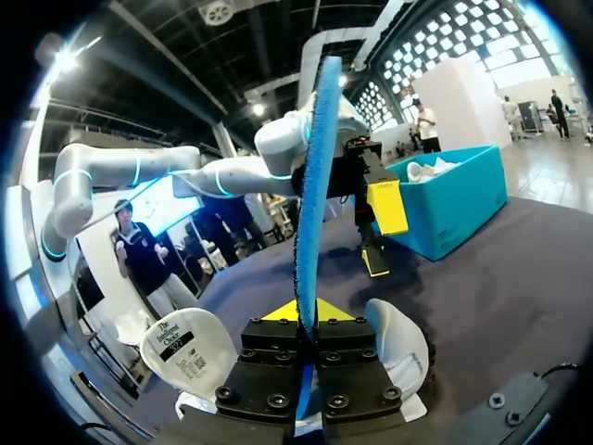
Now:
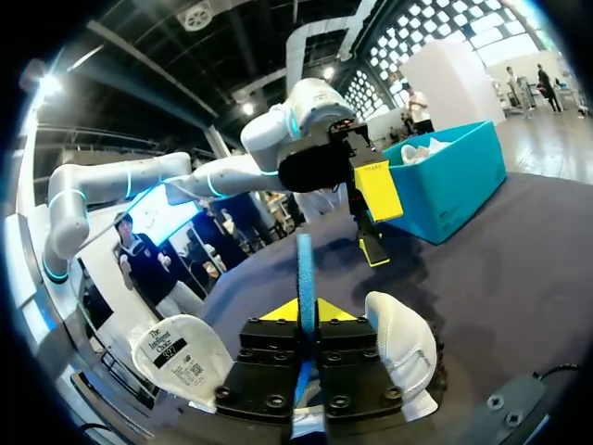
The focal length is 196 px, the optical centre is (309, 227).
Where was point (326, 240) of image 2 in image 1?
[326, 248]
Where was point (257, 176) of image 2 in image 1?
[266, 179]
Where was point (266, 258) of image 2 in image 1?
[264, 259]
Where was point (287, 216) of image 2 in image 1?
[287, 220]
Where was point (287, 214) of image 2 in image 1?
[287, 218]
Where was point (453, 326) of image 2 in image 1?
[444, 339]
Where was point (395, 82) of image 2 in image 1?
[406, 97]
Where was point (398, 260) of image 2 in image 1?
[396, 272]
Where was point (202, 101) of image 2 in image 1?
[214, 97]
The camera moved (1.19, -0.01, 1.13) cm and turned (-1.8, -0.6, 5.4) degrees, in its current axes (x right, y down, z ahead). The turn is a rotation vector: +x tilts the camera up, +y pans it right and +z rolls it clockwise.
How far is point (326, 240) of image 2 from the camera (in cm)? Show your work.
In image 1: (326, 248)
Lens distortion: small
Without the rotation = (326, 248) rotated by (1.8, 0.6, -5.4) degrees = (330, 240)
Disparity in x = 330 - 326 = 4 px, too small to triangulate
Depth ~ 55.6 cm
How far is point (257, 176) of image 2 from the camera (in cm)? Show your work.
In image 1: (266, 179)
Lens distortion: small
Without the rotation = (266, 179) rotated by (1.8, 0.6, -5.4) degrees = (263, 177)
Disparity in x = 263 - 257 = 6 px, too small to triangulate
Depth ~ 39.6 cm
